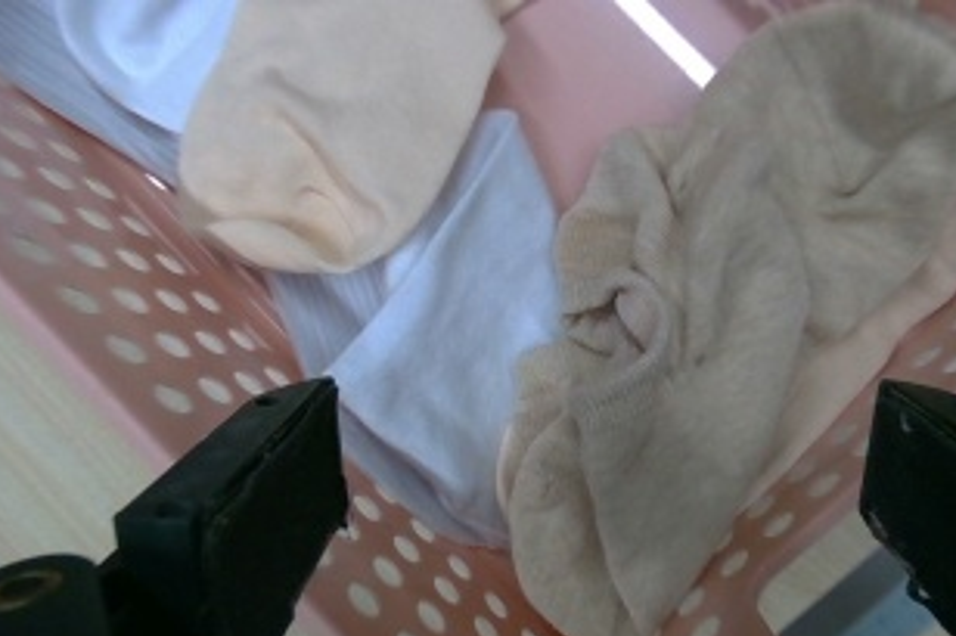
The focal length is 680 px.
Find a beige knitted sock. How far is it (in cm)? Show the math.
Position in the image: (339, 100)
Opposite edges: (184, 134), (467, 134)
Apparent size = 467 - 184 = 283 px
Real size ~ 8.2 cm
Depth = focal length * real size / apparent size = 680 * 8.2 / 283 = 19.7 cm
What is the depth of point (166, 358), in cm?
15.6
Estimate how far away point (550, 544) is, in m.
0.197
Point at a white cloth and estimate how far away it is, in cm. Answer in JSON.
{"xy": [417, 327], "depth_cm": 17.7}
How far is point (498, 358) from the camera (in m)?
0.199
